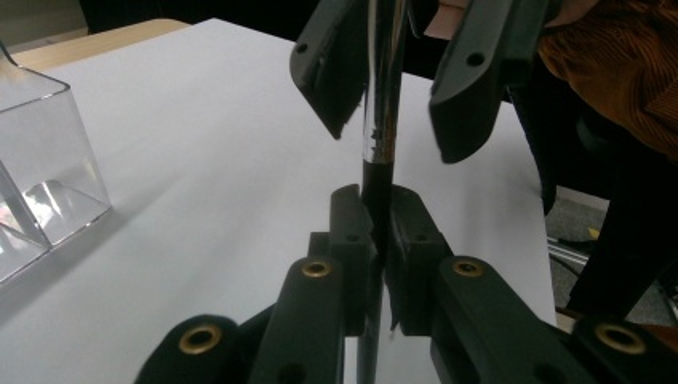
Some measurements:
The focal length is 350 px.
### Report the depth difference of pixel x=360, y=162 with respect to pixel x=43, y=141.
by 0.144 m

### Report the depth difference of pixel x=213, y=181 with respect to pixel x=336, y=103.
by 0.169 m

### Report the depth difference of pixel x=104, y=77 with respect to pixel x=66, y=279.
by 0.170 m

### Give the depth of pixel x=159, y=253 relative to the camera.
Depth: 0.209 m.

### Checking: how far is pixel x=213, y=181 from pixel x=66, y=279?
I'd say 0.109 m.

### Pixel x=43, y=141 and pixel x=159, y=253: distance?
Roughly 0.082 m in a straight line.

